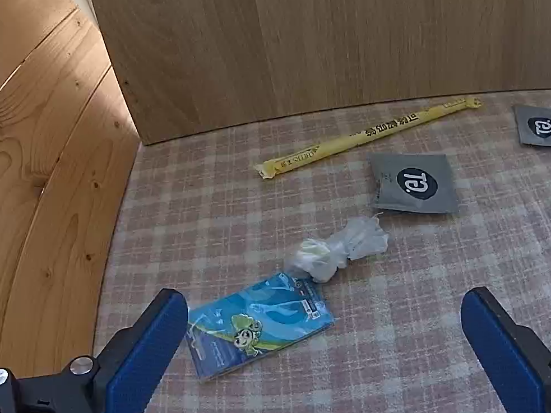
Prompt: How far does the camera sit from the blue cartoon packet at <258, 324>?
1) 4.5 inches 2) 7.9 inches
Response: 2) 7.9 inches

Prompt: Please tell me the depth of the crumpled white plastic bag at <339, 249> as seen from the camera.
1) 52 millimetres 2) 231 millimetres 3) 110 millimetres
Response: 2) 231 millimetres

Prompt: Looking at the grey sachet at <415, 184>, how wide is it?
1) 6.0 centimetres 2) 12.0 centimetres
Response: 1) 6.0 centimetres

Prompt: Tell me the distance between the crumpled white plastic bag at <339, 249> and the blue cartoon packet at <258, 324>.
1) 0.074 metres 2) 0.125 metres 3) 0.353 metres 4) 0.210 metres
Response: 1) 0.074 metres

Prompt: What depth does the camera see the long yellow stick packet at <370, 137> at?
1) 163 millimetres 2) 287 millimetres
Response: 2) 287 millimetres

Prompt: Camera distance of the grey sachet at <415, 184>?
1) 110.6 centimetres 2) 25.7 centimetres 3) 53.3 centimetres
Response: 2) 25.7 centimetres

